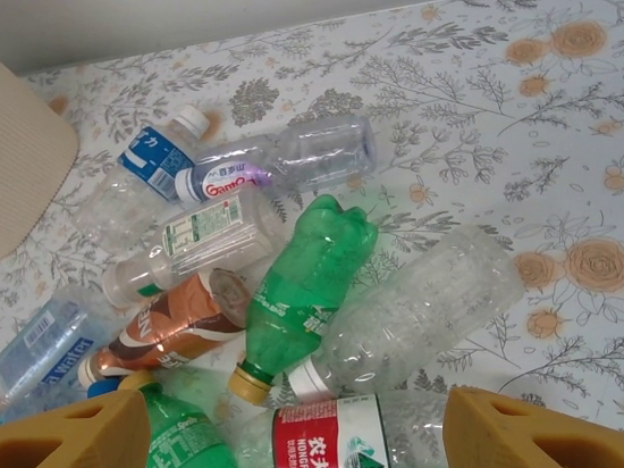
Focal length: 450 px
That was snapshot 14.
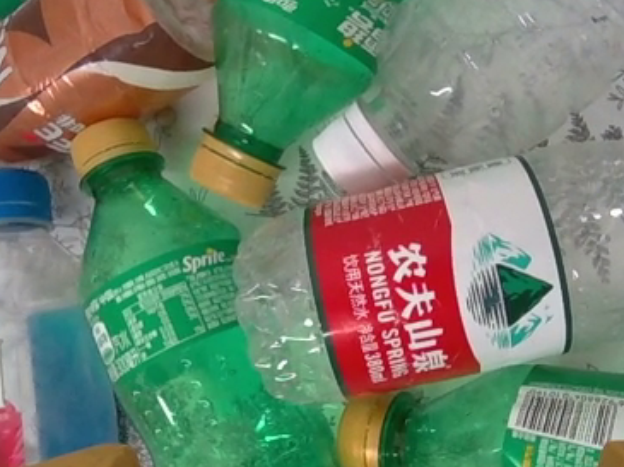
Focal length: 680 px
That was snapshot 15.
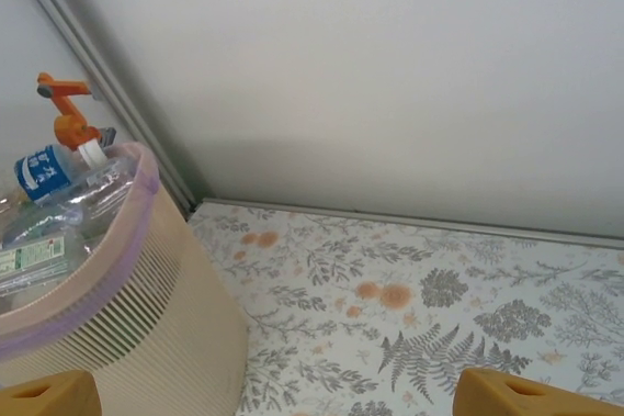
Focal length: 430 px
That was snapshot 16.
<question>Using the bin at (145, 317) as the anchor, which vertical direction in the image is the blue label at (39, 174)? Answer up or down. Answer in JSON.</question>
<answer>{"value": "up"}</answer>
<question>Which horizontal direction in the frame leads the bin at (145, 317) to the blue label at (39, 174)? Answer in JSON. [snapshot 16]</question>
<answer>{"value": "left"}</answer>
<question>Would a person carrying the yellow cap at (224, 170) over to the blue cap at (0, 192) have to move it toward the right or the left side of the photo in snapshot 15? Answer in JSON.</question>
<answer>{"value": "left"}</answer>
